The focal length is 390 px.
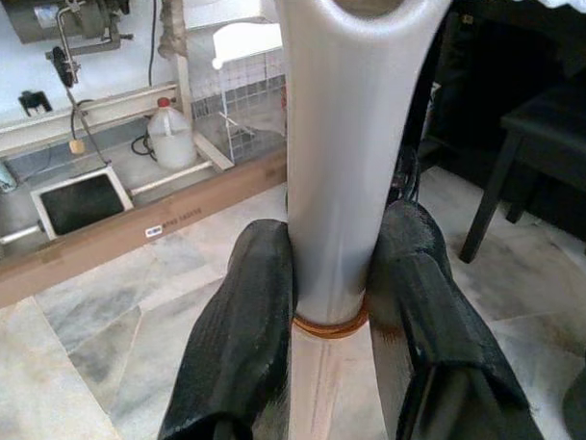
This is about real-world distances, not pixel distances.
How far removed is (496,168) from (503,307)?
349 millimetres

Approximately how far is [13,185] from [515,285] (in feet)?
5.169

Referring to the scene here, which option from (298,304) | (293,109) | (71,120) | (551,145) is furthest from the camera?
(71,120)

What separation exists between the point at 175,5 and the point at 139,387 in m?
1.035

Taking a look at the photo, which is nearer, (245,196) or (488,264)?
(488,264)

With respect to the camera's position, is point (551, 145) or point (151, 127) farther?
point (151, 127)

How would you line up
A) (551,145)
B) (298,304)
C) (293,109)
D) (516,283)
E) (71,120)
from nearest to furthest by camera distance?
(293,109), (298,304), (551,145), (516,283), (71,120)

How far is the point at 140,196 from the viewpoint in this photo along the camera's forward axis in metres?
1.242

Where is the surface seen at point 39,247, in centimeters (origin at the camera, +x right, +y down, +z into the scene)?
(-66.4, 7.3, 104.0)

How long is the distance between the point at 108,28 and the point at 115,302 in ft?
2.663

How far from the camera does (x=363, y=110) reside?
6.3cm

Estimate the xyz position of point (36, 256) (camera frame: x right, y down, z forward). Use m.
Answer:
(-0.660, 0.094, 1.017)

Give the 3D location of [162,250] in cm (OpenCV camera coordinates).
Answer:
(-37.5, 8.8, 113.2)

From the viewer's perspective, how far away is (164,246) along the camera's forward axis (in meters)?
1.145

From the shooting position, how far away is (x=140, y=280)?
1.053 meters

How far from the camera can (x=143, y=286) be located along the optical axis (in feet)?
3.411

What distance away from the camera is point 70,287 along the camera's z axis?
3.413ft

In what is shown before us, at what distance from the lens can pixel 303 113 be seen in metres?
0.067

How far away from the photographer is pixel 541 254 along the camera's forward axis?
3.573ft

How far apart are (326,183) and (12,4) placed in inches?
50.00

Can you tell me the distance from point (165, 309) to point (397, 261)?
3.262 ft

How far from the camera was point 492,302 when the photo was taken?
977mm

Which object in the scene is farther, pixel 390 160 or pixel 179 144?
pixel 179 144
